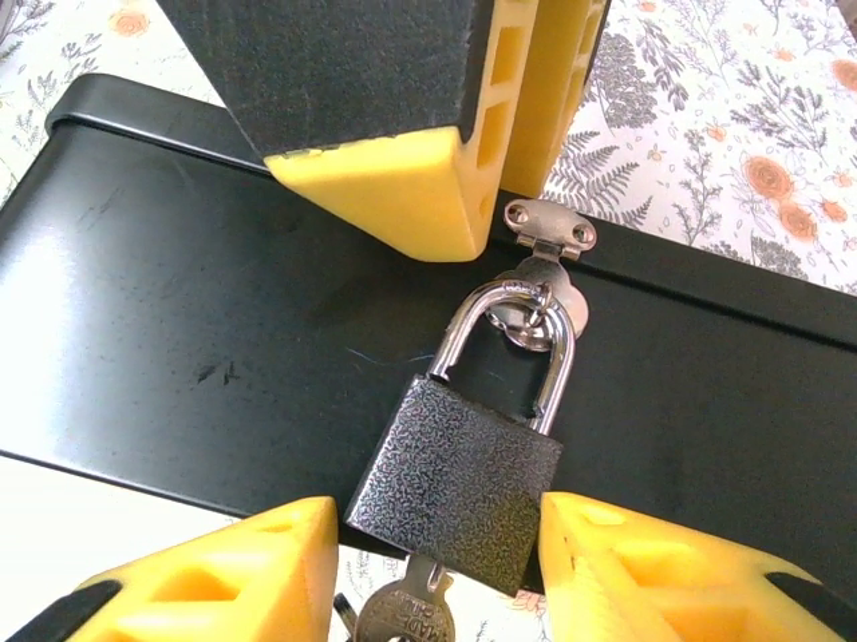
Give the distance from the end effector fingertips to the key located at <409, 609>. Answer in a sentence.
That's about 1.6 cm.
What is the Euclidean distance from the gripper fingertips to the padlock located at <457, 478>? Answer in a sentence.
The fingertips are 0.8 cm from the padlock located at <457, 478>.
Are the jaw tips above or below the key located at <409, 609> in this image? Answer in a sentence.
The jaw tips appear above the key located at <409, 609> in the image.
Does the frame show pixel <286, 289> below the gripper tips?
No.
